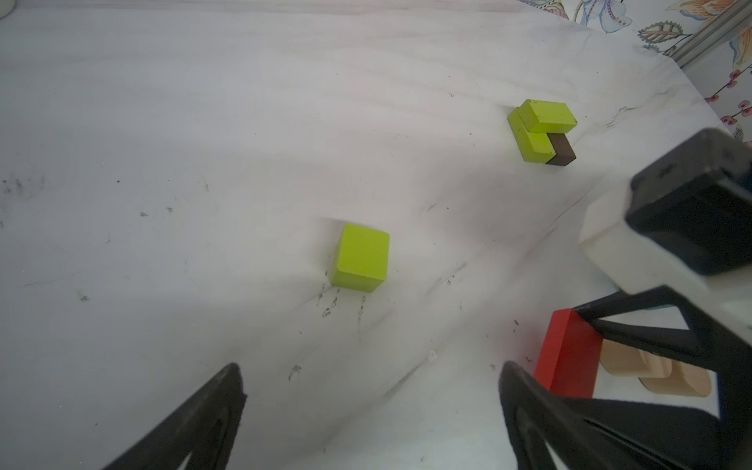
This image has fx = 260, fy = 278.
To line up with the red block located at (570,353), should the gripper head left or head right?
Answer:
right
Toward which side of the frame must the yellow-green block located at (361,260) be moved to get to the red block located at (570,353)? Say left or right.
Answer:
right
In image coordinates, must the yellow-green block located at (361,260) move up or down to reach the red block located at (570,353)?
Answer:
down
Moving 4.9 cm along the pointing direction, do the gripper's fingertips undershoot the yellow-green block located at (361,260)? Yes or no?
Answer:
yes
